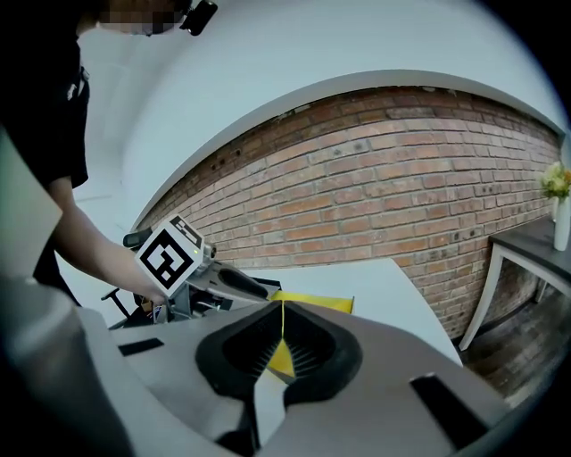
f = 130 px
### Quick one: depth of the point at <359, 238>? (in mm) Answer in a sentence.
The z-distance from the camera to the point at <359, 238> is 485 mm.

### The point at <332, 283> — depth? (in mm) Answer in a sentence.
Relative to the camera, the point at <332, 283> sits at a depth of 417 mm.

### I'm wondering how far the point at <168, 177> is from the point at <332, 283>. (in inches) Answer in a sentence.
The segment joining the point at <332, 283> and the point at <168, 177> has a length of 42 in.

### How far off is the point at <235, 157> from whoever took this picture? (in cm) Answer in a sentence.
Seen from the camera, the point at <235, 157> lies at a depth of 61 cm.

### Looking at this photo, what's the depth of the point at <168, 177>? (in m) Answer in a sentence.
From the viewpoint of this photo, the point at <168, 177> is 0.66 m away.

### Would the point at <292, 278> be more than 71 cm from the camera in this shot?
no

